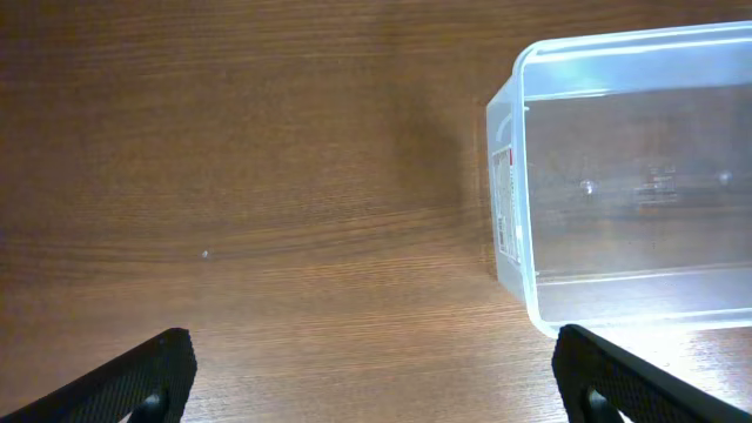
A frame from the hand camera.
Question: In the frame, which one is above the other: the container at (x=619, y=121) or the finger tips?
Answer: The container at (x=619, y=121) appears above the finger tips in the frame.

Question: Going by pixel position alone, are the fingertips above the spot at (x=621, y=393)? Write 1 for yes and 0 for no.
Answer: 1.

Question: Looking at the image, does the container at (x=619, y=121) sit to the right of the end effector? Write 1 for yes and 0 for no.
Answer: 1

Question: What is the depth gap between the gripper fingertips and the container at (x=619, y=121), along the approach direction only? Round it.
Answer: 26 cm from the fingertips.

